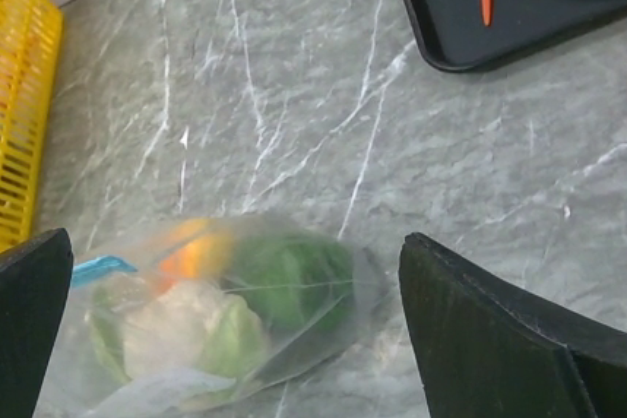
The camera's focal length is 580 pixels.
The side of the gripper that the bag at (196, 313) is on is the left.
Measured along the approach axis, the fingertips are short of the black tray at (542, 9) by 298 mm.
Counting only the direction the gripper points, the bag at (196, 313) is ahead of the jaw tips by 99 mm.
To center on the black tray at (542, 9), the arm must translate right.
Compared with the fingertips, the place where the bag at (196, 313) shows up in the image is lower.
